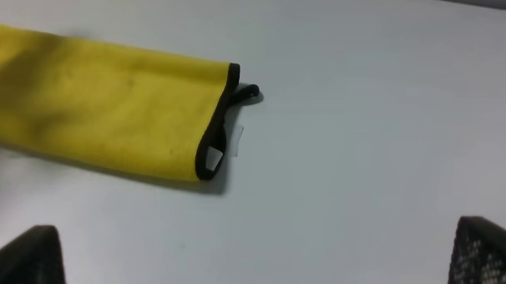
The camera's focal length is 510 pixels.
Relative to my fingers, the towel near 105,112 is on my left.
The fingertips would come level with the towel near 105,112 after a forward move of 38 centimetres.
